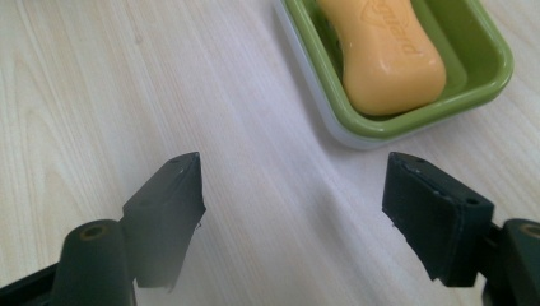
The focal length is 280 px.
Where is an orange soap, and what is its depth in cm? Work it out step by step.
Pixel: (385, 54)
Edge pixels: (343, 61), (425, 35)
Size in pixels = sqrt((425 - 343)^2 + (61 - 35)^2) = 86 px
Physical size ≈ 4.0 cm
Depth = focal length * physical size / size in pixels = 280 * 4.0 / 86 = 13.0 cm
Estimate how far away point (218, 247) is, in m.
0.15
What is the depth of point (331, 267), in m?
0.15
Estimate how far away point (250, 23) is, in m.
0.18
